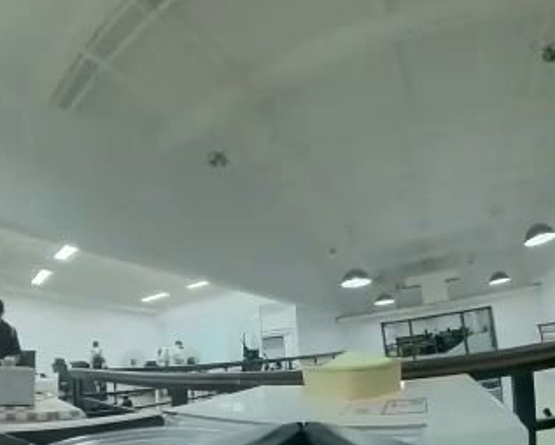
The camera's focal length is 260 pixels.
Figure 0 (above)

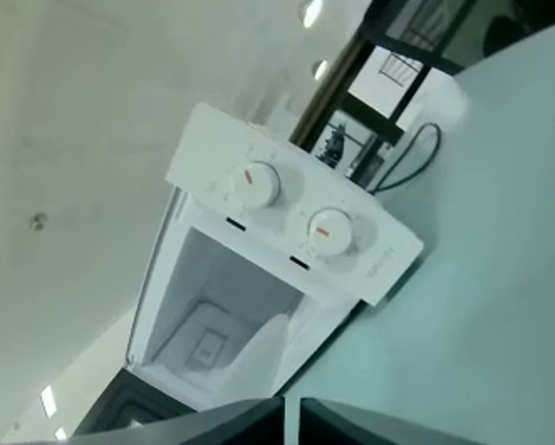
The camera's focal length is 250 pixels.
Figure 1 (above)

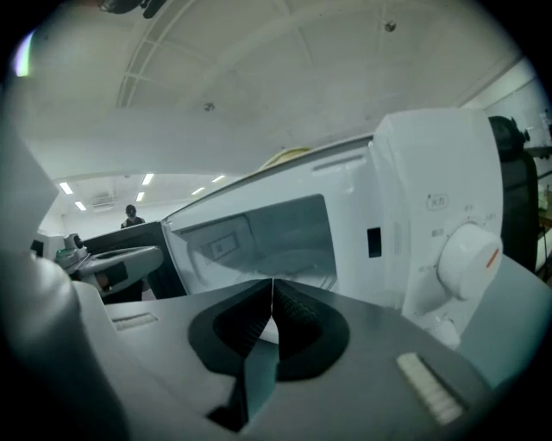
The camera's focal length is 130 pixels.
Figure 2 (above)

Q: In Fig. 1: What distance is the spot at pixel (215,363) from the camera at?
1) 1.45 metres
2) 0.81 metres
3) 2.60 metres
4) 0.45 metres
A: 4) 0.45 metres
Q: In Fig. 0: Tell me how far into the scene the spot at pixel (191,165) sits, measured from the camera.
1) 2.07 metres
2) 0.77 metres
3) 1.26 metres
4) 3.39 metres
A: 4) 3.39 metres
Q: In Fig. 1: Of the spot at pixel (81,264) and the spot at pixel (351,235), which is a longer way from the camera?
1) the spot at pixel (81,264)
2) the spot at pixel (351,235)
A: 1) the spot at pixel (81,264)
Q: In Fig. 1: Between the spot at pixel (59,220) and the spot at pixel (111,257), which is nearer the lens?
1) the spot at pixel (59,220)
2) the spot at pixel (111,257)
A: 1) the spot at pixel (59,220)
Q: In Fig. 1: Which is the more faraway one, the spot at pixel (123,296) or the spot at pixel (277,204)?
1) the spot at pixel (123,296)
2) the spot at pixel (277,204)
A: 1) the spot at pixel (123,296)
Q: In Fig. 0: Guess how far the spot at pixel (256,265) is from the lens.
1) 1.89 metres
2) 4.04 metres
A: 2) 4.04 metres
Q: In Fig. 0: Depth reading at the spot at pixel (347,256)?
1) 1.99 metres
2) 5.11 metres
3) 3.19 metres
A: 2) 5.11 metres
